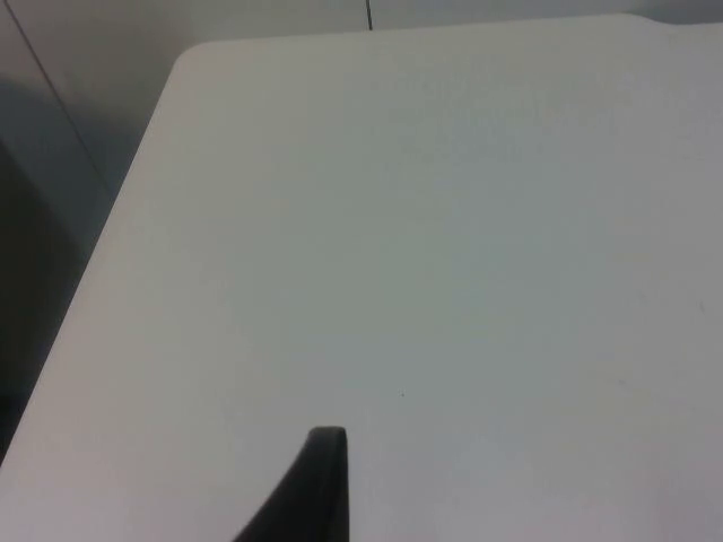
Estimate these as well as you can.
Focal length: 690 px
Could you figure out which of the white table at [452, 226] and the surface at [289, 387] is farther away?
the white table at [452, 226]
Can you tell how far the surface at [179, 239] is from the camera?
57.2 cm
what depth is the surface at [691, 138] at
58.6 cm
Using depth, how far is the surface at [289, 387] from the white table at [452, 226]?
18.7 cm
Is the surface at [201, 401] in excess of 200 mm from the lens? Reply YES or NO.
YES
